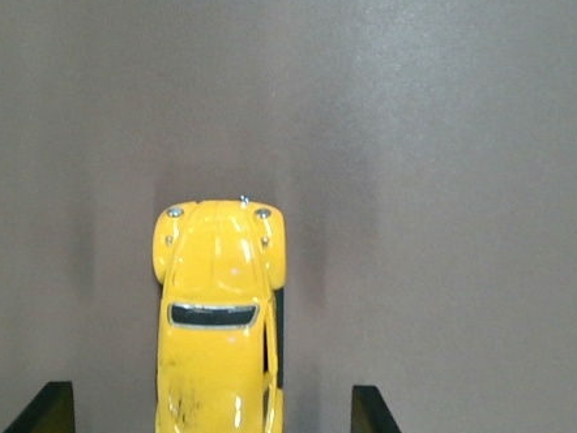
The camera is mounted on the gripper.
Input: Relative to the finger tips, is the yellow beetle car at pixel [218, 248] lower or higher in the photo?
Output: higher
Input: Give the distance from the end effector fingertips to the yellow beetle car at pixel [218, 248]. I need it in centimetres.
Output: 4.9 centimeters
